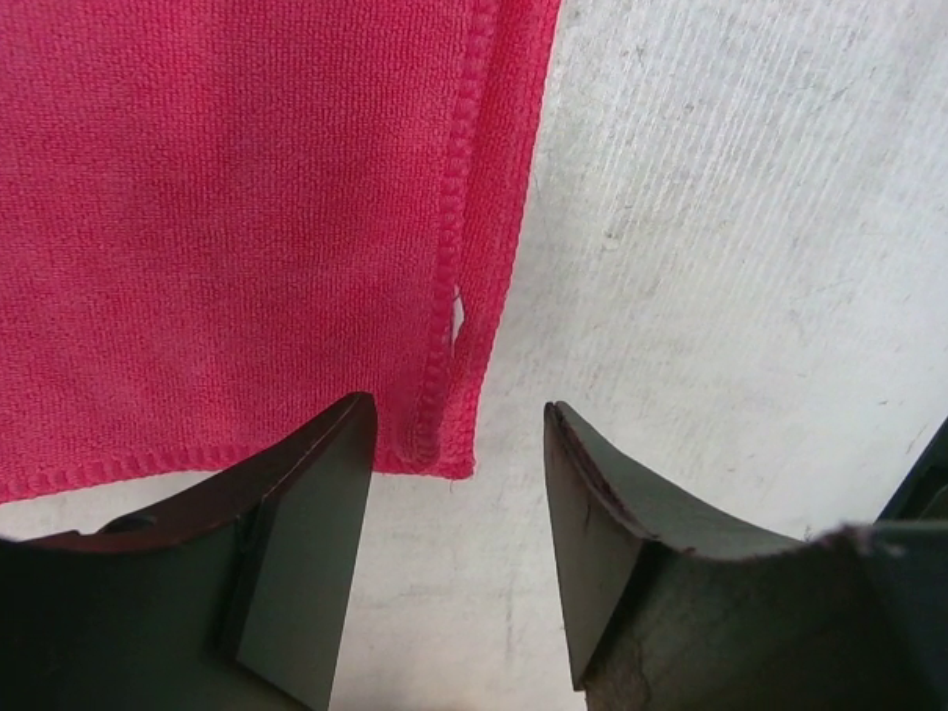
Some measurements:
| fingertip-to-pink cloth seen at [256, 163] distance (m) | 0.072 |
